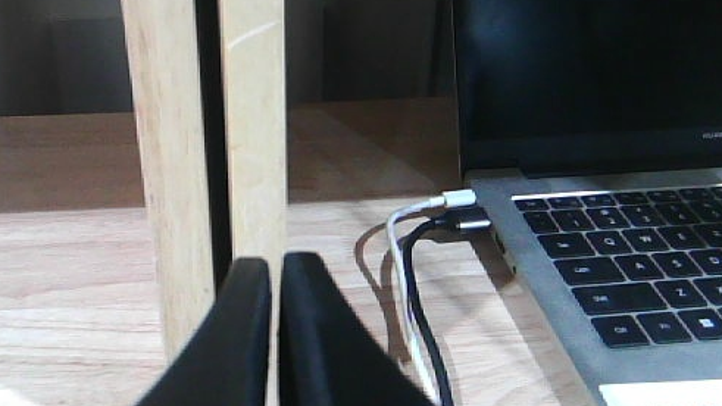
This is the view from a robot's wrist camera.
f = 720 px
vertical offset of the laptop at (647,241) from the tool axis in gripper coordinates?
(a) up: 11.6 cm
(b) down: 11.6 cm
(b)
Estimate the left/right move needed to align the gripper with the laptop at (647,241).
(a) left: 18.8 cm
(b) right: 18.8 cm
(b)
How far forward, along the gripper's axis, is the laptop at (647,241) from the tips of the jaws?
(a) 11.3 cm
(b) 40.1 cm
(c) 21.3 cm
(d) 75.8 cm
(c)
